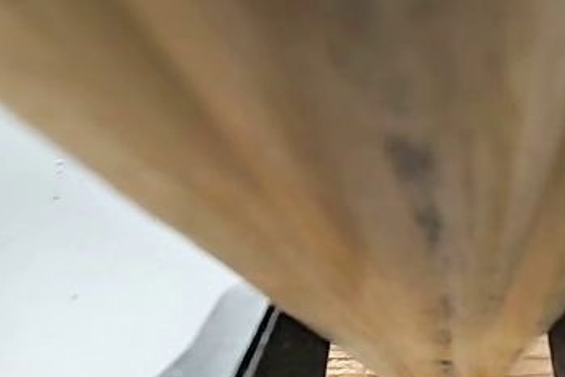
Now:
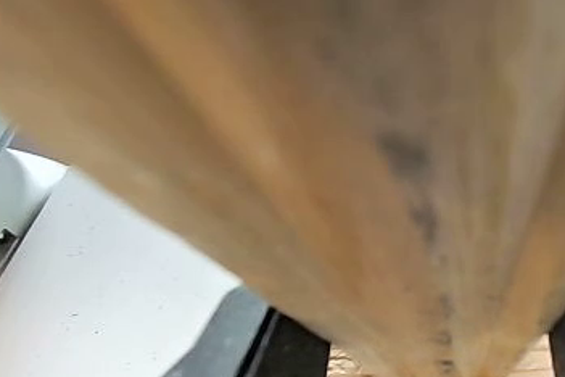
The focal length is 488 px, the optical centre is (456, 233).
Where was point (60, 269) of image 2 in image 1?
out of view
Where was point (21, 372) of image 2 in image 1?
out of view
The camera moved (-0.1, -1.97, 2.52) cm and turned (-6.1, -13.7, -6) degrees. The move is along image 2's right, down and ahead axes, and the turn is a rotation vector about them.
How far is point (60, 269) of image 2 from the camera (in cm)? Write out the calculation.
Match in image 1: out of view, so can't triangulate
Depth by eye ≈ 20.5 cm
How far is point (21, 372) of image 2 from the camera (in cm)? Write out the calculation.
Match in image 1: out of view, so can't triangulate
Depth by eye ≈ 18.2 cm
